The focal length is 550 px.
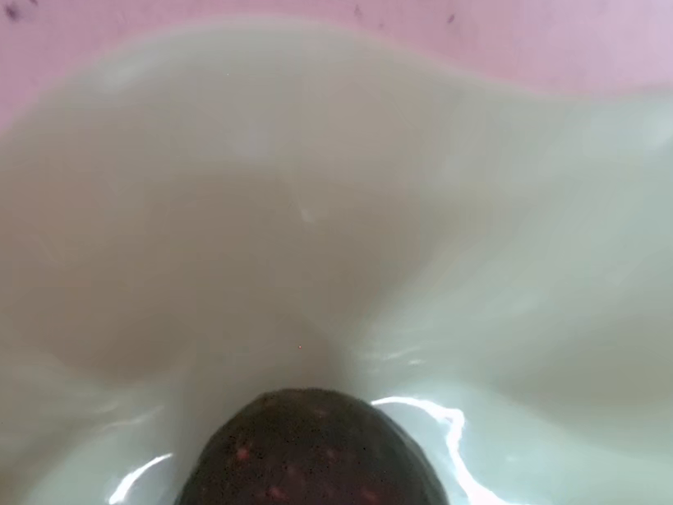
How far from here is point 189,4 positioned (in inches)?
4.83

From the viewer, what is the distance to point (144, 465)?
118 mm

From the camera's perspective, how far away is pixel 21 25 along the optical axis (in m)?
0.117

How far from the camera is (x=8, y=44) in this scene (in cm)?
11.7

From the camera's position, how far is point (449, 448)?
13.0 cm

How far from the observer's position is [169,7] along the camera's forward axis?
122 mm
